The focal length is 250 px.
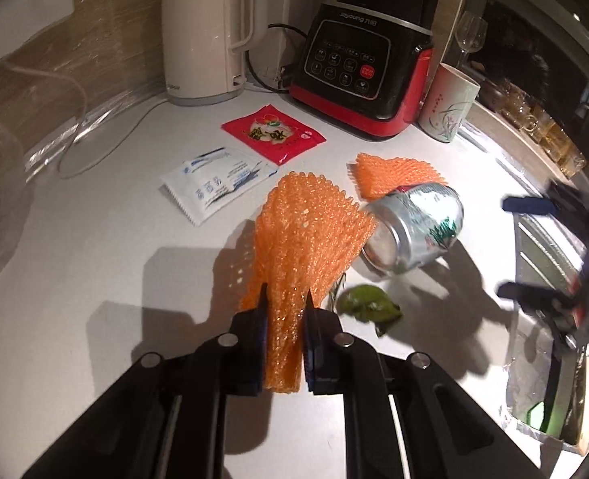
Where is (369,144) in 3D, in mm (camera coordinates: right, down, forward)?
(111, -137, 333)

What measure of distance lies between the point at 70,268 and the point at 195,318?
0.502ft

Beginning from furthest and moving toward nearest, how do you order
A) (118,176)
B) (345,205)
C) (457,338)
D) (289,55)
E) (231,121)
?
(289,55) → (231,121) → (118,176) → (457,338) → (345,205)

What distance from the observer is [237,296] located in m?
0.193

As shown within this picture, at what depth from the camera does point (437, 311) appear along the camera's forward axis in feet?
0.673

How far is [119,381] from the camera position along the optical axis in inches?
2.09

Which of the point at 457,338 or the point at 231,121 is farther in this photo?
the point at 231,121

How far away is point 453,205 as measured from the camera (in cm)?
20.3

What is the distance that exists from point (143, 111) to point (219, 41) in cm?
18.1

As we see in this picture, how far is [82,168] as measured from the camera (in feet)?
0.808

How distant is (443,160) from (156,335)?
1.491ft

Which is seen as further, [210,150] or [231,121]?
[231,121]

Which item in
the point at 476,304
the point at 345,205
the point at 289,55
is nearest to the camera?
the point at 345,205

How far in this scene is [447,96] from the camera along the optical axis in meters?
0.313

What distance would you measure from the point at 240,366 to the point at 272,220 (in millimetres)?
92

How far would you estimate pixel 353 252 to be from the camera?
5.63 inches

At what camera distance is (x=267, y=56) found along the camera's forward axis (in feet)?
1.154

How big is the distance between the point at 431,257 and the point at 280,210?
141mm

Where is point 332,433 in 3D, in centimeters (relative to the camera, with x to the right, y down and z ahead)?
(3.0, 14.3, 14.1)

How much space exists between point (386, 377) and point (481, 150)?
1.840ft

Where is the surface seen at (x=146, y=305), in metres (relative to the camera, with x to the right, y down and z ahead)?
(-0.122, 0.056, 0.174)

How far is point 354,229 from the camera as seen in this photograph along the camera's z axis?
0.491ft
